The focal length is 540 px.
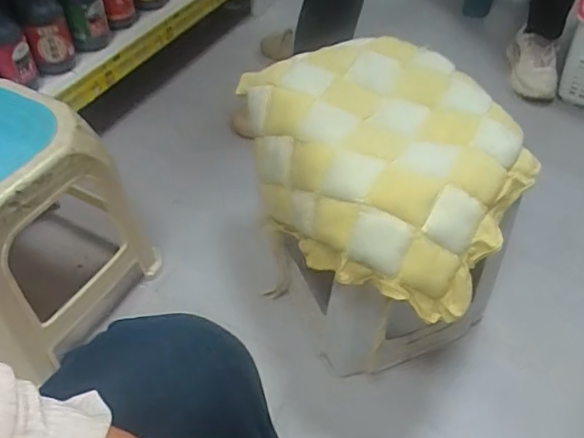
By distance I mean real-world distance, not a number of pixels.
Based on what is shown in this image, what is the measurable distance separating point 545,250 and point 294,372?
0.54 metres

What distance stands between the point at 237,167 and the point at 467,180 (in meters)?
0.64

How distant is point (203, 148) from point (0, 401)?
94.6 centimetres

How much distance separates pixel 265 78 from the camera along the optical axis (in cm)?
82.8

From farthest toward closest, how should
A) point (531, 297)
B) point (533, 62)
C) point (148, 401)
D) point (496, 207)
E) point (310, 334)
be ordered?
point (533, 62) → point (531, 297) → point (310, 334) → point (496, 207) → point (148, 401)

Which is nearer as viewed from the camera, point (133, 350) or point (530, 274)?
point (133, 350)

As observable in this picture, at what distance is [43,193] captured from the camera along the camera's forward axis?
70.8 cm

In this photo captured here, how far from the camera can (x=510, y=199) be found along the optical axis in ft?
2.23

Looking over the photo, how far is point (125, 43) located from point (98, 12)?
8.7cm

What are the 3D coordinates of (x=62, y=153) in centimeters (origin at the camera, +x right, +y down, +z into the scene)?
(-30.2, -8.6, 72.2)

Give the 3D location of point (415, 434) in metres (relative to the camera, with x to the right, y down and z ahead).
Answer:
(0.180, 0.313, 0.788)

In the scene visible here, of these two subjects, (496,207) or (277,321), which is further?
(277,321)

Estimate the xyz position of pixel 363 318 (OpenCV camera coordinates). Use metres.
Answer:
(0.097, 0.134, 0.734)

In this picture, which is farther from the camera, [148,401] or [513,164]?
[513,164]

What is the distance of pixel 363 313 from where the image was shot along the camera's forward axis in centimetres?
72.9

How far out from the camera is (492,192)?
2.184 feet

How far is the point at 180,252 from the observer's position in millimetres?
1052

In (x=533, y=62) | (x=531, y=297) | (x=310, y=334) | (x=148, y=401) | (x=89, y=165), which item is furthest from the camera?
(x=533, y=62)

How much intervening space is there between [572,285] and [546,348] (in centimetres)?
15.3

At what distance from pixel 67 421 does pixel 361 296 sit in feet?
1.59

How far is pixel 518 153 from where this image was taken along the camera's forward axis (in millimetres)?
698

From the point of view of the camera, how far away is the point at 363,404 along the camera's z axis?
81.5 centimetres

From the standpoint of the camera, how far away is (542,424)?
0.83 m
